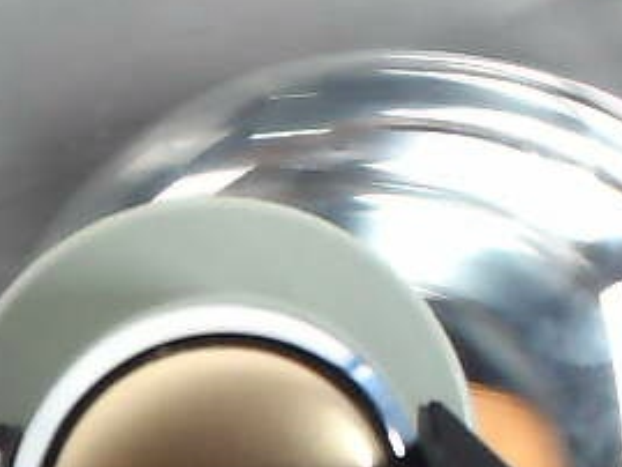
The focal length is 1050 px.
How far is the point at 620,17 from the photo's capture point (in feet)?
1.505

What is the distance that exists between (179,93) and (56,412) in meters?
0.337

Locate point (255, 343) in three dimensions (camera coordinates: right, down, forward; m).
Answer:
(-0.006, 0.011, 0.110)

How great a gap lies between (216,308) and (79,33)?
1.134ft

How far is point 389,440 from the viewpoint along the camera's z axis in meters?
0.110

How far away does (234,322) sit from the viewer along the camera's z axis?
110 millimetres

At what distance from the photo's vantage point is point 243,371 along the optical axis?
4.24 inches

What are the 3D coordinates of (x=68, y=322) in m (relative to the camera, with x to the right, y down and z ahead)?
(-0.028, 0.010, 0.121)

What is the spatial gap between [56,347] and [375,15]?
0.350m

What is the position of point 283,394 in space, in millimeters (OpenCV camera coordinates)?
(-3, 16, 108)

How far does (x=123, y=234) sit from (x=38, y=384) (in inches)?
0.78

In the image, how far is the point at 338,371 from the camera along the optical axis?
0.110 m

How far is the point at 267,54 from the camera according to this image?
0.440 metres

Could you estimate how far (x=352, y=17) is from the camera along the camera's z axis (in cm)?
44.7

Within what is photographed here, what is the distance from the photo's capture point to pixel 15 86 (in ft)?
1.395

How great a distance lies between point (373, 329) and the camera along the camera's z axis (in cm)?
13.0
